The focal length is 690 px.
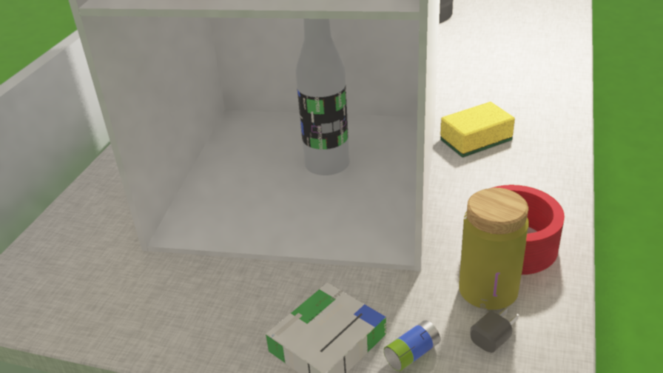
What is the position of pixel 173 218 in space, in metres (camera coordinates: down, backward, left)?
(0.039, -0.837, 0.192)

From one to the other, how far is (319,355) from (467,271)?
0.169m

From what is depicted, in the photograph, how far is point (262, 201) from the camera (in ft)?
2.803

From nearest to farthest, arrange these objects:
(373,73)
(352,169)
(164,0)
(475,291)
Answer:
(164,0) → (475,291) → (352,169) → (373,73)

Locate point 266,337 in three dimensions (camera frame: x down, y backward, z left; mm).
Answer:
(144, -657, 62)

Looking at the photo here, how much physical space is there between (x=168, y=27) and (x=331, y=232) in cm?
31.2

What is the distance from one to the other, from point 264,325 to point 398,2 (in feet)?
1.118

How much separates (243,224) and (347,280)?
154mm

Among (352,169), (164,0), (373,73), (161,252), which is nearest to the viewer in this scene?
(164,0)

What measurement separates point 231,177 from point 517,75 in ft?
1.625

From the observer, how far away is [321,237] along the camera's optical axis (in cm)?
79.3

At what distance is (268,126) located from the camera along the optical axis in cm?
99.8

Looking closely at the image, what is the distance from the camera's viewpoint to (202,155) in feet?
3.104

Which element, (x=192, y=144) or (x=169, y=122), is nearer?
(x=169, y=122)

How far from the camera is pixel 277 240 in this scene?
793 mm

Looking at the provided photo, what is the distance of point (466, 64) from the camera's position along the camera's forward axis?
3.732 feet

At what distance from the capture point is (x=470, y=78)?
109.5 centimetres

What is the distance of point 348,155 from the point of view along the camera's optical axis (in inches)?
35.56

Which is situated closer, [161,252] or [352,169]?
[161,252]

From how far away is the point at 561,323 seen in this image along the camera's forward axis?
2.223 feet

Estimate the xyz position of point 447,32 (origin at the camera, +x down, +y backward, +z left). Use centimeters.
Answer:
(-27.8, -124.2, -20.9)

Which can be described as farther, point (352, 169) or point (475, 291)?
point (352, 169)

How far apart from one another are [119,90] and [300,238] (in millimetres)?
256
